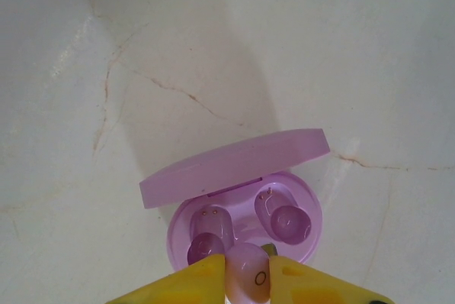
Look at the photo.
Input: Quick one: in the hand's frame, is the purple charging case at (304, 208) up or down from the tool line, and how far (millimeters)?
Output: 5 mm up.
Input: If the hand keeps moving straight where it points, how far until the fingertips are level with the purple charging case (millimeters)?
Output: 28 mm.
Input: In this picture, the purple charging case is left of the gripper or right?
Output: Right.
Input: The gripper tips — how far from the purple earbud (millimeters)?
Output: 7 mm.
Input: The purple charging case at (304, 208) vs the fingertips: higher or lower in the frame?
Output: Higher.
